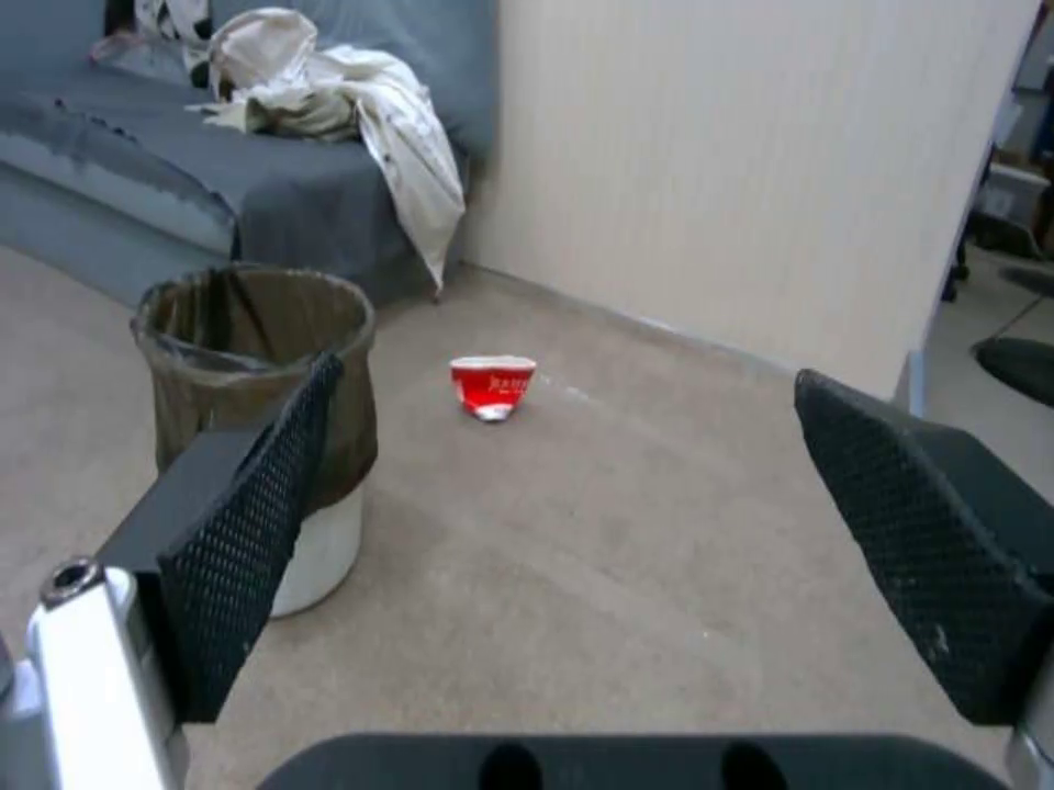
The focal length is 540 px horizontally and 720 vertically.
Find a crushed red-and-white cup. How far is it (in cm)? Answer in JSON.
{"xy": [489, 382], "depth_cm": 97.9}
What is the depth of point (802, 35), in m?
1.14
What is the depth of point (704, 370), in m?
1.28
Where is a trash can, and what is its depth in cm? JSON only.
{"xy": [236, 369], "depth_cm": 48.9}
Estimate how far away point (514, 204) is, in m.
1.52
